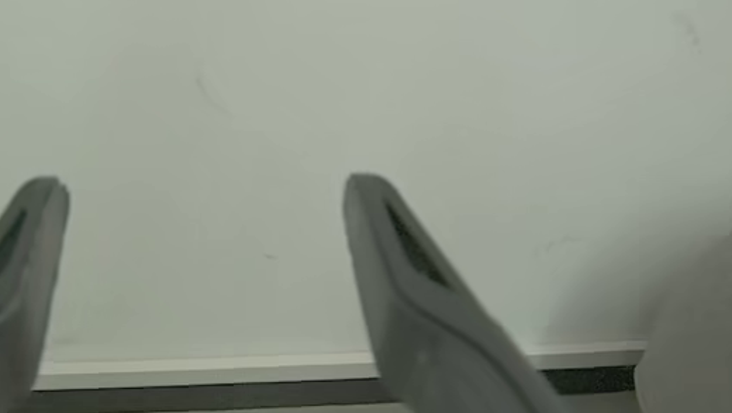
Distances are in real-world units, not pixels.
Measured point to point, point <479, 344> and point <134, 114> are 51.7cm apart.
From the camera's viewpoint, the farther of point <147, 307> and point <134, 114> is point <147, 307>.
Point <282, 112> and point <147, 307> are 24.0cm apart.
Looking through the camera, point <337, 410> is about 78.9cm away.
